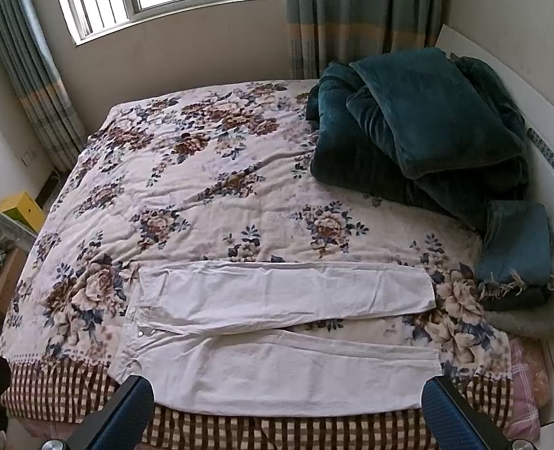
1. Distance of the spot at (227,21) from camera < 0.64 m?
no
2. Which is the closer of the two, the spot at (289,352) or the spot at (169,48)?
the spot at (289,352)
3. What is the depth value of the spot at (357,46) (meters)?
1.656 m
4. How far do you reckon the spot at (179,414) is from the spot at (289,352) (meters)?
0.312 m
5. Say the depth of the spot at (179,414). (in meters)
0.635 m
